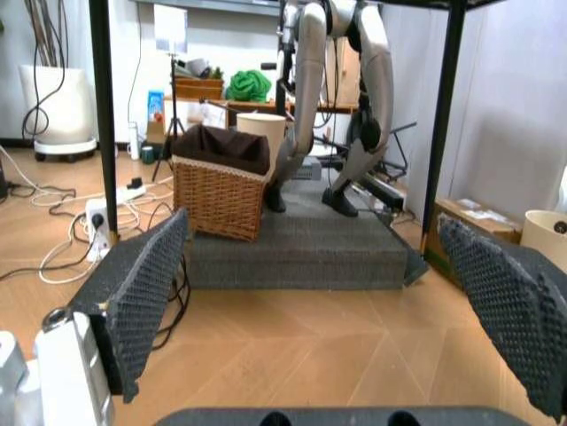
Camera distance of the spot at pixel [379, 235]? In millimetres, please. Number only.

1113

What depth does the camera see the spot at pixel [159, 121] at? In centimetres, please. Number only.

228.3

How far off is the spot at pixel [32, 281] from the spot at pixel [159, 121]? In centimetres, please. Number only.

152.3

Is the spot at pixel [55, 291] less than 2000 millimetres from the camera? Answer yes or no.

Yes.

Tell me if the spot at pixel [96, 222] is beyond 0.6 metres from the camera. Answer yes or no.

Yes.

